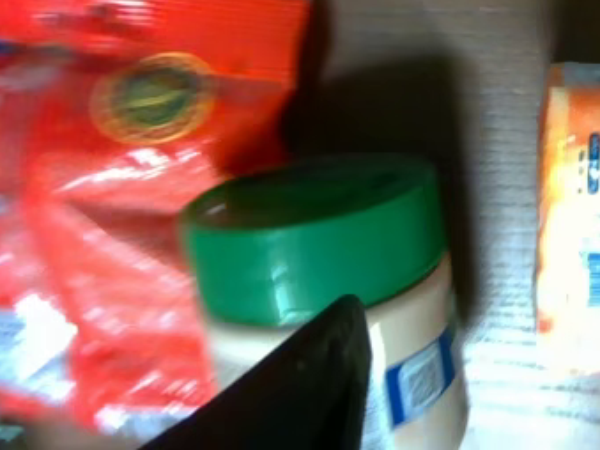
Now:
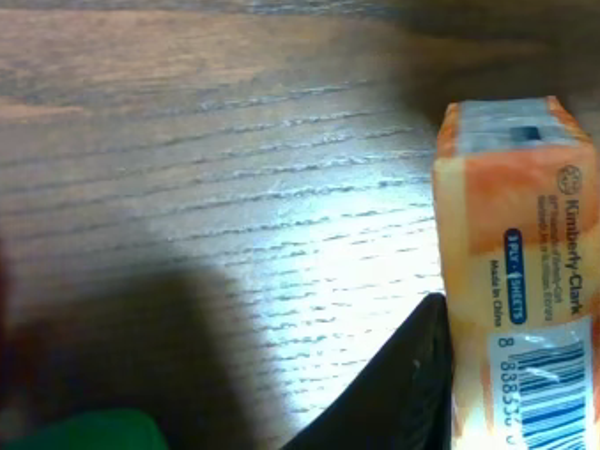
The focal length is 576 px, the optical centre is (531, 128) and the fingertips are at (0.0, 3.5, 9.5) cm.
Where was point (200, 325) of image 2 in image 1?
[451, 105]
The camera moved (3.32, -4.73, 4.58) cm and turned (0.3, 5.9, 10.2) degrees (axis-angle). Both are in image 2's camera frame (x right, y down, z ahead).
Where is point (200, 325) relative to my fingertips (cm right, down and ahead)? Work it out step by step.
Match in image 1: (451, 105)
Lens distortion: small
Without the rotation = (451, 105) rotated by (-0.3, -5.9, -10.2) degrees = (387, 128)
Disparity in y = 128 - 325 = -197 px
Pixels from centre = 128 - 128 = 0 px
Depth = (focal length * move down - pixels from centre * move ahead) / disparity = (576 * (-4.73) - 0 * 4.58) / (-197) = (-2724.48 - 0) / (-197) = -2724.48 / (-197) = 13.8 cm
Right of the camera = (x - centre x) * depth / focal length = (200 - 531) * 13.8 / 576 = -7.9 cm
Down from the camera = (y - centre y) * depth / focal length = (325 - 128) * 13.8 / 576 = 4.7 cm
From the fingertips = (right, down, depth) - fingertips = (-7.9, 4.7, 13.8) - (0.0, 3.5, 9.5) = (-7.9, 1.2, 4.3) cm
Between the fingers? no
